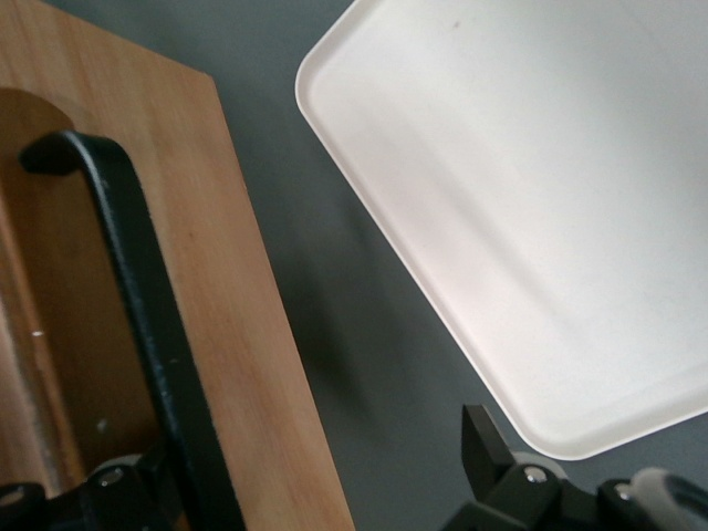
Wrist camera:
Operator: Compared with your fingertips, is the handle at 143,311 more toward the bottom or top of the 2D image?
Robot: top
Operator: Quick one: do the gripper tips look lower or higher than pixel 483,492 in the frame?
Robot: higher
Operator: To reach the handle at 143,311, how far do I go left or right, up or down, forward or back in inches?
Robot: 1.8 in left, 1.8 in up, 1.5 in back
